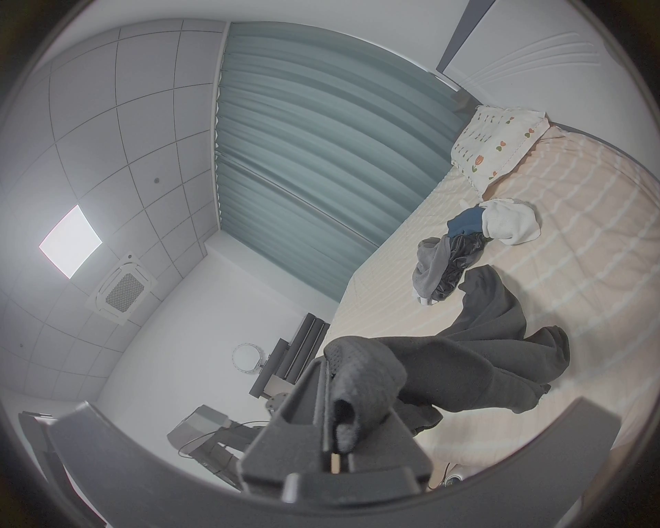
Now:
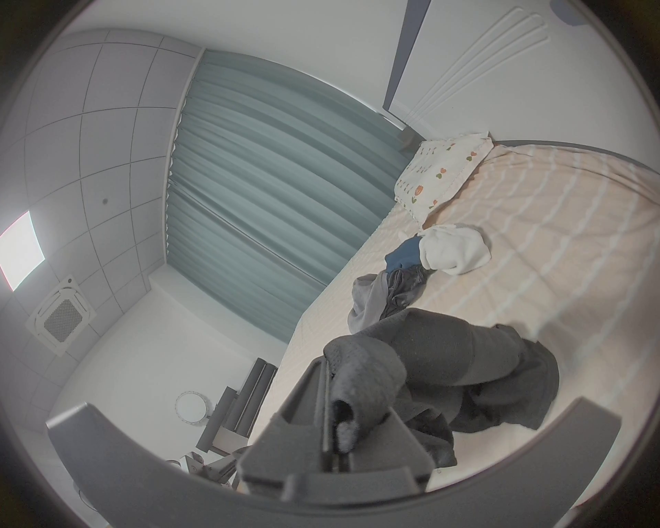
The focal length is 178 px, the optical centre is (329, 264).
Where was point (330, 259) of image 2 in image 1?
[383, 220]
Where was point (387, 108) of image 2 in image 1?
[441, 71]
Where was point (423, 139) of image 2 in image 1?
[479, 103]
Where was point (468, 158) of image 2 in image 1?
[526, 134]
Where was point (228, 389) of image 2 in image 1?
[281, 340]
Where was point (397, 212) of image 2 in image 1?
[454, 176]
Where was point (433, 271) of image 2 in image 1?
[491, 239]
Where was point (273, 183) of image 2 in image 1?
[324, 146]
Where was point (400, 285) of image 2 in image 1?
[461, 249]
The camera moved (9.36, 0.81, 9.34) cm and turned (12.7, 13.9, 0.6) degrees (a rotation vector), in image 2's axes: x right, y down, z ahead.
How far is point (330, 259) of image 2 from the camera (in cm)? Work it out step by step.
Match in image 1: (383, 220)
Lens distortion: small
Without the rotation = (383, 220) rotated by (-12.7, -13.9, -0.6) degrees = (337, 261)
Shift in x = 337 - 330 = 7 px, too small to triangulate
Depth: about 192.2 cm
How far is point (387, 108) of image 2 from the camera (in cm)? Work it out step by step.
Match in image 1: (441, 71)
Lens distortion: too large to triangulate
Depth: about 83.4 cm
